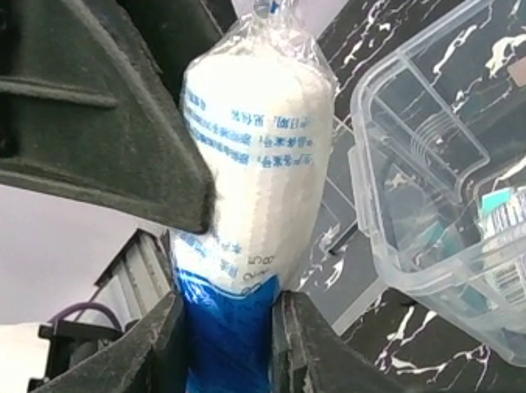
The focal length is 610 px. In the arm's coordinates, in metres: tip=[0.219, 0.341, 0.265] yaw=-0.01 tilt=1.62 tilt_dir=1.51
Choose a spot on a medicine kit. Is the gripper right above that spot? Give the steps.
Medicine kit: at (522, 199)
Where the gripper would land: (232, 301)
Offset right in the picture ≈ 0.031 m
Offset up in the picture ≈ 0.163 m
Picture right, in the arm's axes = (cos(yaw), sin(yaw)) = (cos(-0.01), sin(-0.01)) = (1.000, -0.010)
Picture up, in the arm's axes = (-sin(yaw), cos(yaw)) = (0.010, 1.000)
Move = offset right * picture right + offset up * picture up = 0.031 * (1.000, -0.010) + 0.163 * (0.010, 1.000) = (0.033, 0.163) m
Goal = tip + move = (0.219, 0.341) + (0.033, 0.163) = (0.252, 0.504) m
Distance to move = sqrt(0.033^2 + 0.163^2) = 0.166 m
Lined up (within 0.02 m)? 0.166 >= 0.02, so no
